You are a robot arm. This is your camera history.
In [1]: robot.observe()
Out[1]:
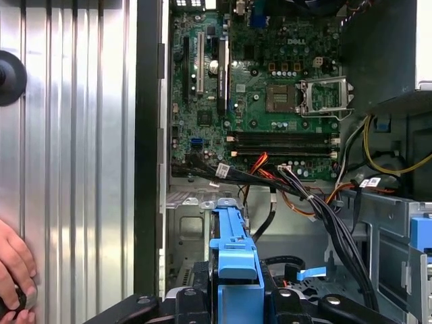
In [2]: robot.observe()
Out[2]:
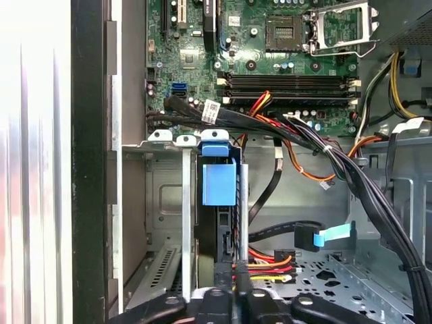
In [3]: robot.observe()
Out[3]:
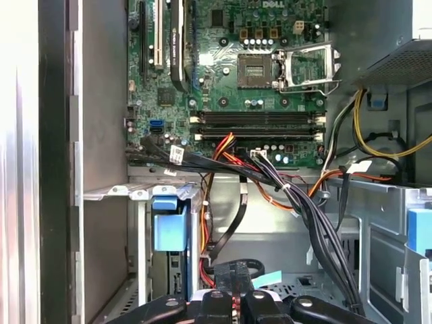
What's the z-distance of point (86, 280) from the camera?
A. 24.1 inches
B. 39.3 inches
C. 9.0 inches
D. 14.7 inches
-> C
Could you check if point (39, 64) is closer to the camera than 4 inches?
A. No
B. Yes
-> A
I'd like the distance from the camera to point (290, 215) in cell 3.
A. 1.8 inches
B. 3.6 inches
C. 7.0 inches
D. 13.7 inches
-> D
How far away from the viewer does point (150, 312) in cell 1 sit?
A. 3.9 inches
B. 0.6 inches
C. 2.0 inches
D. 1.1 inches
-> A
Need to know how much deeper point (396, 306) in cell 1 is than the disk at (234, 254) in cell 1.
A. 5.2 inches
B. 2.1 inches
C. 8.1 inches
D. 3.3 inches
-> A
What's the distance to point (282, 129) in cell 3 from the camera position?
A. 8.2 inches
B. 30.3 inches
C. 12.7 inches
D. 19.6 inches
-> C
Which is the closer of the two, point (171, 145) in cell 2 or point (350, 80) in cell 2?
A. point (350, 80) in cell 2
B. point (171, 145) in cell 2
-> B
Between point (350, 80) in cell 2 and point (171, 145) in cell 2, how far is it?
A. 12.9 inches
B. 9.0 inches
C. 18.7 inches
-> B
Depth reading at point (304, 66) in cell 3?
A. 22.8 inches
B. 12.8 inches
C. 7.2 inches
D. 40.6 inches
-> B
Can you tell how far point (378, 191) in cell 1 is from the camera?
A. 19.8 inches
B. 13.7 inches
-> B
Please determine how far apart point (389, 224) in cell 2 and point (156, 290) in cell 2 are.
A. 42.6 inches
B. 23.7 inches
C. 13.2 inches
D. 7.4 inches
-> D
